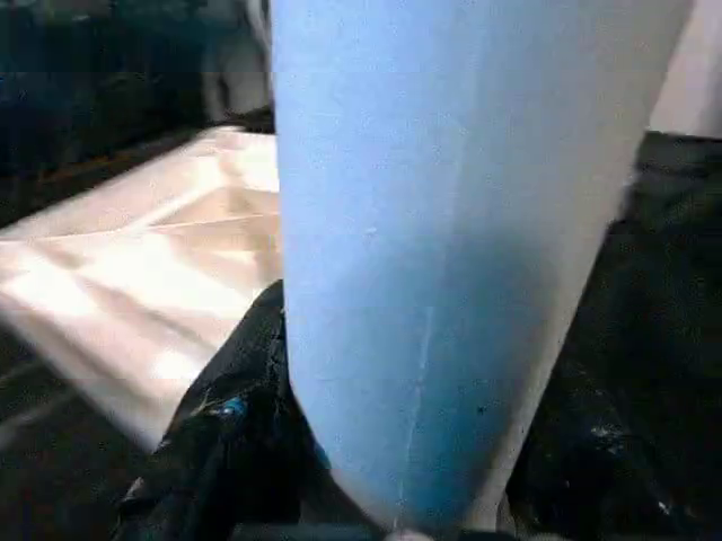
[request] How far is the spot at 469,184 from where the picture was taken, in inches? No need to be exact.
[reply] Maybe 2 in.
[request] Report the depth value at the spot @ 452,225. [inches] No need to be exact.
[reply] It's about 2 in away.
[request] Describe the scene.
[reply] A large, smooth, whitish-blue rounded object fills the middle of the view, with dark gripper parts on either side. Behind it on the left is a bright, creased beige sheet, and the rest of the background is dark and blurry.
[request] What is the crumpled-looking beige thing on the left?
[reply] A creased sheet, perhaps cloth or paper
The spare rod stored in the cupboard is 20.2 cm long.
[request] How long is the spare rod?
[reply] The spare rod is 20.2 cm long.
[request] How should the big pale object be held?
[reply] Grip it firmly from both sides so its smooth, rounded surface doesn't slip.
